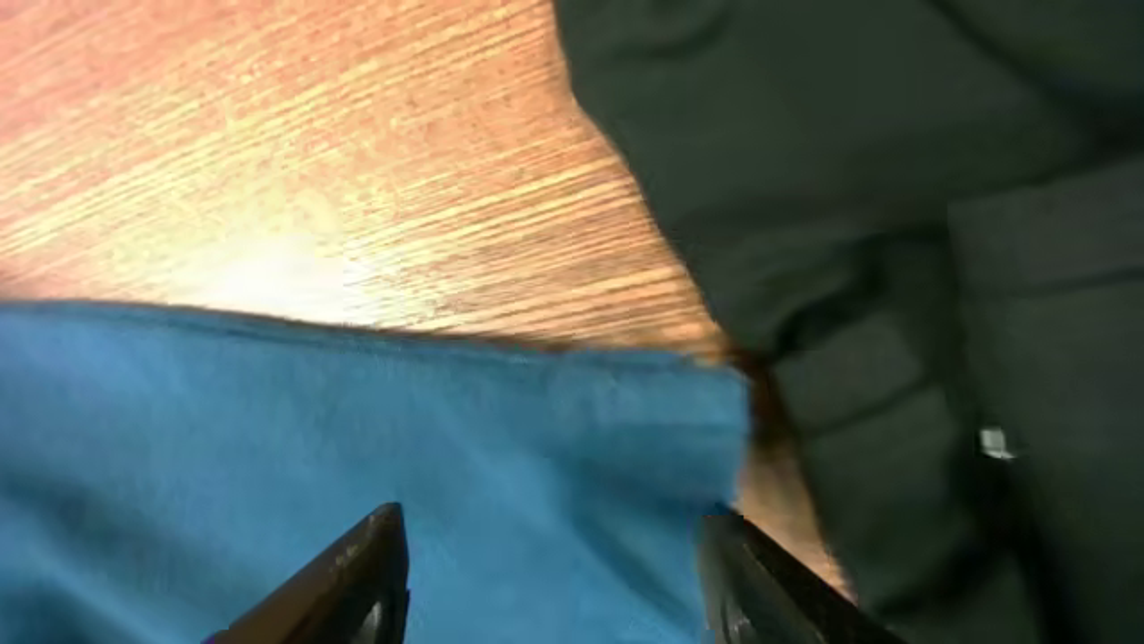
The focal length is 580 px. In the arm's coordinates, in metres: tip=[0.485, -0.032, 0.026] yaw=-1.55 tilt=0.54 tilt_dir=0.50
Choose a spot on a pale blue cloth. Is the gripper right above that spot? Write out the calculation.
Pale blue cloth: at (211, 432)
Going straight down, the gripper lands at: (604, 488)
Offset right in the image ≈ -0.113 m
Offset up in the image ≈ 0.005 m
Image right, in the arm's axes = (cos(yaw), sin(yaw)) = (cos(-1.55), sin(-1.55)) = (0.021, -1.000)
Image up, in the arm's axes = (-sin(yaw), cos(yaw)) = (1.000, 0.021)
Move = offset right * image right + offset up * image up = -0.113 * (0.021, -1.000) + 0.005 * (1.000, 0.021) = (0.003, 0.113) m
Goal = tip + move = (0.485, -0.032) + (0.003, 0.113) = (0.488, 0.081) m
Distance to move = sqrt(0.003^2 + 0.113^2) = 0.113 m
Lined up (within 0.02 m)? 0.113 >= 0.02, so no
